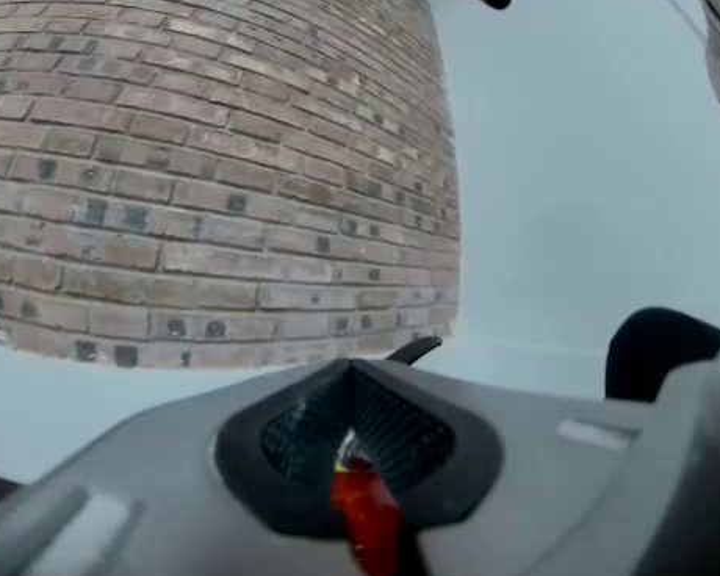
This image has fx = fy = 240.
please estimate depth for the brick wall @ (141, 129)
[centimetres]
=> 25.4 centimetres from the camera.
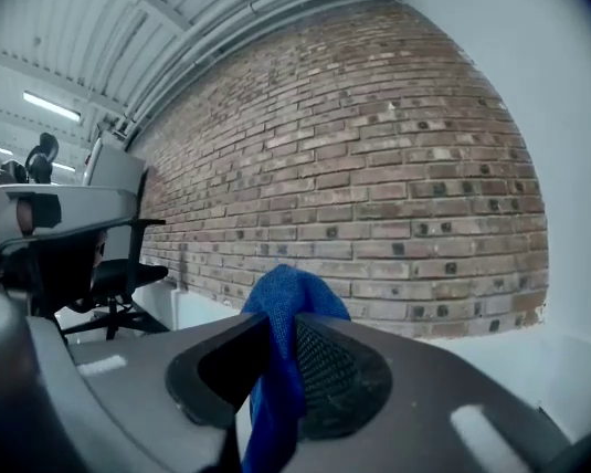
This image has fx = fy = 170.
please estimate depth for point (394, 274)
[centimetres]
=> 43.2 centimetres from the camera.
